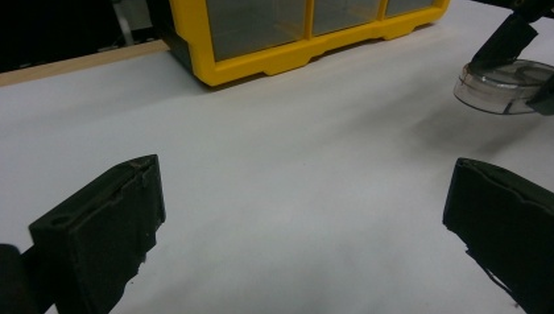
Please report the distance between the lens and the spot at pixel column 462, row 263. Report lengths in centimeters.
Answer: 15.5 centimeters
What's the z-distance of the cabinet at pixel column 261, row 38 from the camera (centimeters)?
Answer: 29.1 centimeters
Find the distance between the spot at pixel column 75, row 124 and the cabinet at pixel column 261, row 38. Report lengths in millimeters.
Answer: 189 millimeters
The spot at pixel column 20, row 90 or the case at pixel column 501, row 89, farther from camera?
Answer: The spot at pixel column 20, row 90
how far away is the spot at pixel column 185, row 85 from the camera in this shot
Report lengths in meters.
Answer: 0.296 meters
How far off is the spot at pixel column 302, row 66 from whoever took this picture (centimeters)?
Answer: 32.8 centimeters
